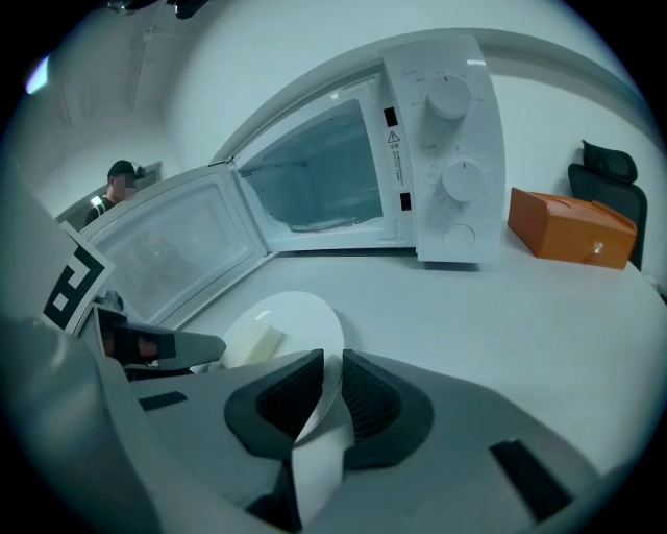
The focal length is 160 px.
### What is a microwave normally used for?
It is normally used for heating food.

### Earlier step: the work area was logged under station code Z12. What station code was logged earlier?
Station code Z12

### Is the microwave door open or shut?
The microwave door is open.

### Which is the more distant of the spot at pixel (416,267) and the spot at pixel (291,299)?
The farther one is the spot at pixel (416,267).

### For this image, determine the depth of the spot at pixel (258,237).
That's 0.352 metres.

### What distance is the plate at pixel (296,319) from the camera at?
About 0.149 metres from the camera.

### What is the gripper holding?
The gripper is holding the edge of a white plate.

